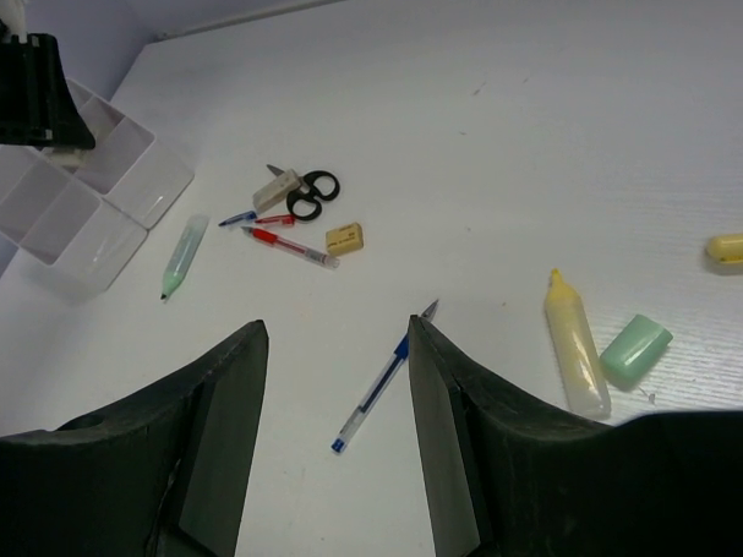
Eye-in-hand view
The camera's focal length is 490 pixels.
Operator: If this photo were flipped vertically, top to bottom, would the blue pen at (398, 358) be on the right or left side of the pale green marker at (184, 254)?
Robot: right
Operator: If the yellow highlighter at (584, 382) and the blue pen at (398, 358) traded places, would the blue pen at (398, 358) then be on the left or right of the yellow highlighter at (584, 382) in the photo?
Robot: right
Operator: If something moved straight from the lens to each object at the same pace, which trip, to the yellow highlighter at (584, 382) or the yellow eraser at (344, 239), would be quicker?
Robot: the yellow highlighter
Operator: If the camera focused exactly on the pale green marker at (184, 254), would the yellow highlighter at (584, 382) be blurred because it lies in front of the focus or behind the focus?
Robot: in front of the focus
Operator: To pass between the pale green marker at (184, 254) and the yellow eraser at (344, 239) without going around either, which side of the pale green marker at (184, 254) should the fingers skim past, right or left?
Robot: right
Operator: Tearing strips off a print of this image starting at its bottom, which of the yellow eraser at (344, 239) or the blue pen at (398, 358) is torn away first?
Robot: the blue pen
